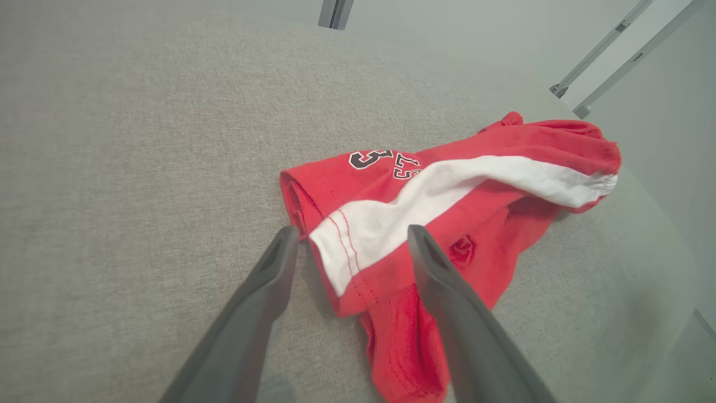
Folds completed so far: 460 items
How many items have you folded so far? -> 460 items
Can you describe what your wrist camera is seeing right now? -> A crumpled red piece of clothing with a white stripe and some dark lettering lies on a greyish fabric-like surface. Two dark gripper fingers reach in from the bottom of the view. Pale surfaces and some metallic strips are visible towards the top and right.
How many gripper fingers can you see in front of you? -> Two
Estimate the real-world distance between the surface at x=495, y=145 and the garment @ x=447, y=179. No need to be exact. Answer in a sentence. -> The estimated distance from the garment @ x=447, y=179 to the surface at x=495, y=145 is 0.08 m.
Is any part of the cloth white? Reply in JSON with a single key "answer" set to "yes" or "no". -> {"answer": "yes"}
